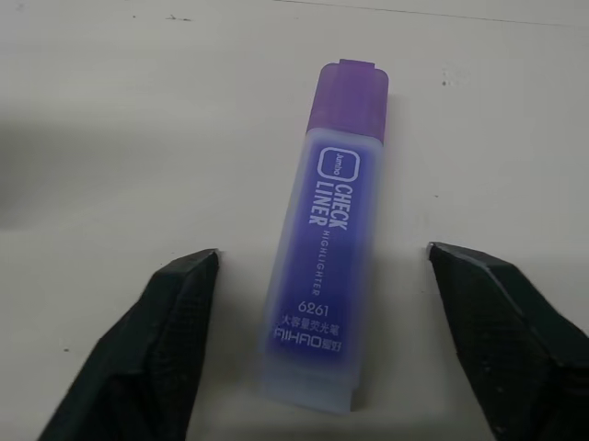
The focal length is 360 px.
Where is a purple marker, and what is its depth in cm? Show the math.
Position in the image: (329, 239)
Edges: (282, 230), (373, 239)
Size in pixels = √((373 - 282)² + (239 - 230)²) = 91 px
Real size ≈ 2.4 cm
Distance from the camera = focal length · real size / size in pixels = 360 · 2.4 / 91 = 9.5 cm
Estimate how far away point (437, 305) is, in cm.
10.0
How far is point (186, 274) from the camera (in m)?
0.077
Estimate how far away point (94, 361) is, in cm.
6.0
